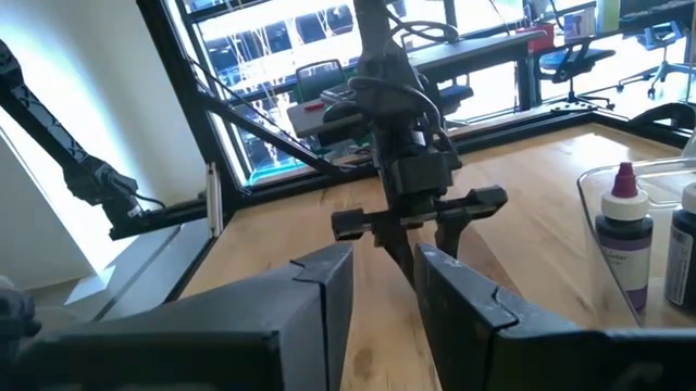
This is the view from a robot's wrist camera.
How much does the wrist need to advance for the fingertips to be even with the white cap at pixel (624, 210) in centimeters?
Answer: Something like 13.6 centimetres.
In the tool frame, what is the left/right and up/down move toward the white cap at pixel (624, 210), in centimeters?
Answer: Aligning the claw with the white cap at pixel (624, 210) in the tool frame takes 18.3 centimetres right and 4.1 centimetres down.
